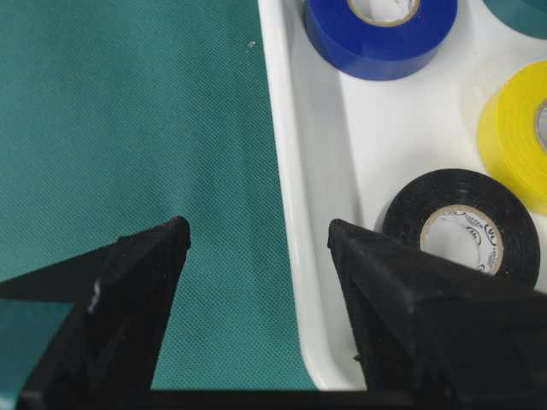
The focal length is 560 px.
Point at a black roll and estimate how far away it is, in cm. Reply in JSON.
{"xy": [457, 225], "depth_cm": 25.9}
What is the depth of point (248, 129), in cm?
26.9
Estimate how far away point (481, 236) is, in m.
0.25
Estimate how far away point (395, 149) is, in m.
0.27
